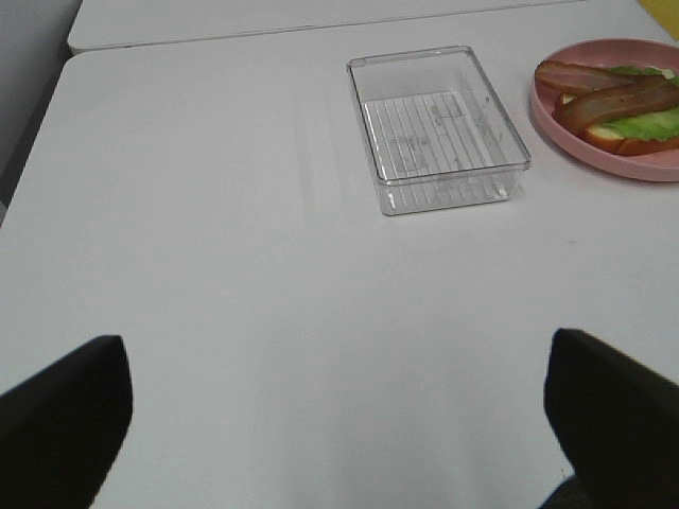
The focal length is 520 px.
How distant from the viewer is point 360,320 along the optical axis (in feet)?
1.331

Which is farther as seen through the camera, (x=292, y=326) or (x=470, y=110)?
(x=470, y=110)

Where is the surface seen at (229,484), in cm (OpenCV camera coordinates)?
(-6.8, 16.0, 33.3)

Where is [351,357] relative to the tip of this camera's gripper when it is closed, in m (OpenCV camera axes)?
(0.010, 0.062, 0.265)

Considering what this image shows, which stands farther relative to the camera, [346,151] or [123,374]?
[346,151]

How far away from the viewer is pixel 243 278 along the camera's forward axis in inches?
17.15

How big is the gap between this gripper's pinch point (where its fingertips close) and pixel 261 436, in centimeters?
25.9

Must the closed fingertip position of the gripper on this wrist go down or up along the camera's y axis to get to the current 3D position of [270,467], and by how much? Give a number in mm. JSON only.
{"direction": "down", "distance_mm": 120}

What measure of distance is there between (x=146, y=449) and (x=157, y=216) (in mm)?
211

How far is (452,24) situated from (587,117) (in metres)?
0.249

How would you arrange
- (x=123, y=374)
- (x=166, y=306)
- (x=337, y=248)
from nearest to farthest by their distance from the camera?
(x=123, y=374)
(x=166, y=306)
(x=337, y=248)

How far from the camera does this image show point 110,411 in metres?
0.110

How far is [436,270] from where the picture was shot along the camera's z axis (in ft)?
1.424

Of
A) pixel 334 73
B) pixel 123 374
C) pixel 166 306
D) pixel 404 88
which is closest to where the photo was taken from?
pixel 123 374

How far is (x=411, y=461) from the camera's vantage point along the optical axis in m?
0.337

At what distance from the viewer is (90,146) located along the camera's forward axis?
1.811 feet

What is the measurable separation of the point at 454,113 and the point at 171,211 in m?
0.310

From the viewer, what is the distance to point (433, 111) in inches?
22.35

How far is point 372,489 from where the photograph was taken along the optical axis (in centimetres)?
32.8

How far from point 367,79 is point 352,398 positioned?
1.138 feet

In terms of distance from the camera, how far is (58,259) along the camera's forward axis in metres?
0.456

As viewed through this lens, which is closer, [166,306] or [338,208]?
[166,306]

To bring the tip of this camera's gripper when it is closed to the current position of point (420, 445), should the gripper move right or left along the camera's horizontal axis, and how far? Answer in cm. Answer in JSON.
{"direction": "right", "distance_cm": 5.4}

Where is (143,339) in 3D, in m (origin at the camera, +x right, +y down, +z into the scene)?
(-0.148, 0.083, 0.403)

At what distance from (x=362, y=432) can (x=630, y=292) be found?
23.8 cm

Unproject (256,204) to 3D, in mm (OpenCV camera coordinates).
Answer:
(-76, -25, 490)

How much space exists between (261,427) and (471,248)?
0.223 meters
